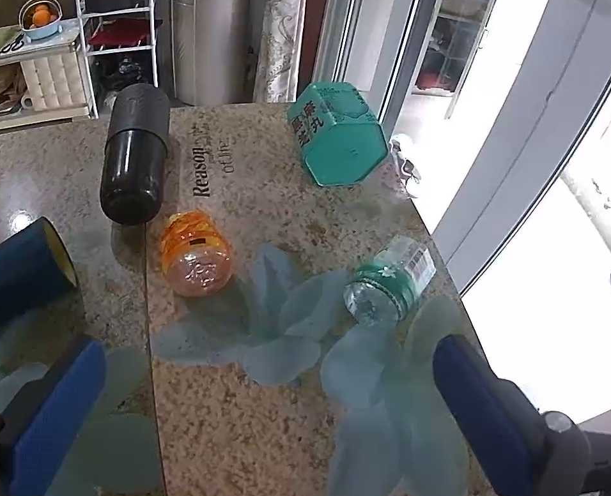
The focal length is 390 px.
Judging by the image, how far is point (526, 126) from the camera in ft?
2.027

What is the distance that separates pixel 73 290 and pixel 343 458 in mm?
301

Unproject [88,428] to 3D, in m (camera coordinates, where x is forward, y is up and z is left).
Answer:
(0.271, -0.157, 0.180)

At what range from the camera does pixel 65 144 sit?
45.9cm

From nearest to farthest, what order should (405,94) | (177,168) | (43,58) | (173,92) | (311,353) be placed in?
(311,353), (177,168), (405,94), (43,58), (173,92)

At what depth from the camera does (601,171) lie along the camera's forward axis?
1.765 metres

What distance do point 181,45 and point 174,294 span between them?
4.958ft

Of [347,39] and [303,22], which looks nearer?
[303,22]

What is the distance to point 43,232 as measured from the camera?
289 millimetres

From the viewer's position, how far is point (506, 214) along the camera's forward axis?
0.715 m

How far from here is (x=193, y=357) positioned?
331mm

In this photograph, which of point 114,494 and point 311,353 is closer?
point 114,494

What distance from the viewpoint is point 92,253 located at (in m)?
0.373

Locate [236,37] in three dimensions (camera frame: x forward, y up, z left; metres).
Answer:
(1.498, 0.903, 0.283)

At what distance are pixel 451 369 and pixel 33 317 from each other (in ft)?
1.232

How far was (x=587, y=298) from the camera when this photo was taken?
4.989ft

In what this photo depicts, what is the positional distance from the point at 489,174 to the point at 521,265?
1.064m

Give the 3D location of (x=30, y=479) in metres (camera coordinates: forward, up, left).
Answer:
(0.059, -0.052, 0.058)

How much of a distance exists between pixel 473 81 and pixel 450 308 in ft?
5.981

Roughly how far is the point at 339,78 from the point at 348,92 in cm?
139.3

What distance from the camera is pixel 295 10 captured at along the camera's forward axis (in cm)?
133.0

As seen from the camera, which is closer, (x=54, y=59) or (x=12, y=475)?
(x=12, y=475)

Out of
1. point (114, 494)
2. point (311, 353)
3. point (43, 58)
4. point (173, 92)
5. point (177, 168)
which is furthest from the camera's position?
point (173, 92)
